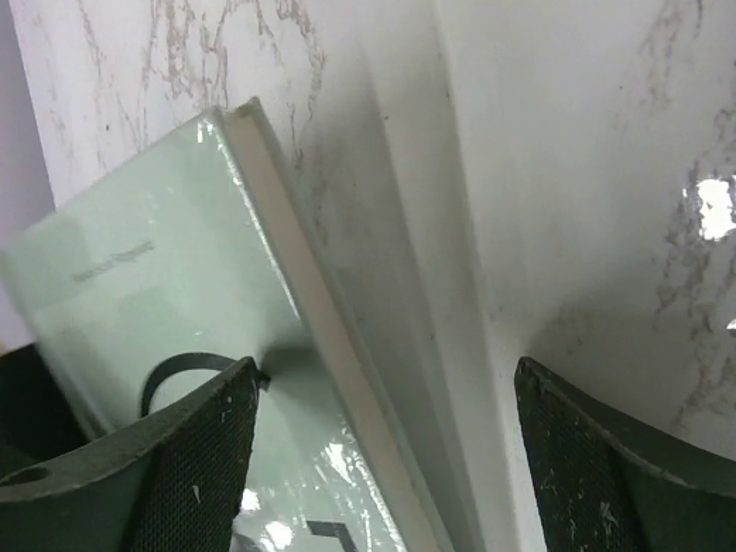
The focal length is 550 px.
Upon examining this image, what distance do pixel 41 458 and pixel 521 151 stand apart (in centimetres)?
20.8

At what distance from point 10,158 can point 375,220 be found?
63.9 cm

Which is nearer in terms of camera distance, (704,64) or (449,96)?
(704,64)

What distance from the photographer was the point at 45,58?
530 mm

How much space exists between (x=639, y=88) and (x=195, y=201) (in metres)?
0.106

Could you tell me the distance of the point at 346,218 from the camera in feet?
0.660

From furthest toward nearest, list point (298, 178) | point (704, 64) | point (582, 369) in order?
point (298, 178) → point (582, 369) → point (704, 64)

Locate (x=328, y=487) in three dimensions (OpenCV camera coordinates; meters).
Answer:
(-0.011, 0.059, 0.153)

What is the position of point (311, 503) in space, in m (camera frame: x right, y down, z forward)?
(-0.016, 0.067, 0.161)

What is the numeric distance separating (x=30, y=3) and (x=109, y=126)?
23.4 centimetres

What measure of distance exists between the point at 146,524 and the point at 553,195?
0.358 feet

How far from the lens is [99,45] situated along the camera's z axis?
0.394 metres

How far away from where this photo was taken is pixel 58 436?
8.92 inches

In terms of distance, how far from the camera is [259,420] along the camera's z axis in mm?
161

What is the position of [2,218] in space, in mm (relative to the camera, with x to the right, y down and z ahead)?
(-417, -66, 647)

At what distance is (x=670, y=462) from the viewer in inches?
2.99

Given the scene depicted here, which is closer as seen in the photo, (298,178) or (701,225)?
(701,225)

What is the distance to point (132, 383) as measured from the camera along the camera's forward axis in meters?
0.197

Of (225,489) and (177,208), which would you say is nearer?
(225,489)

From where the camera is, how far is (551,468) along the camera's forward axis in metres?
0.113

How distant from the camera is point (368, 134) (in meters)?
0.184

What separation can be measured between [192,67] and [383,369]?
186 millimetres

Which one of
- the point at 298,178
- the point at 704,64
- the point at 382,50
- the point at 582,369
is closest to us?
the point at 704,64
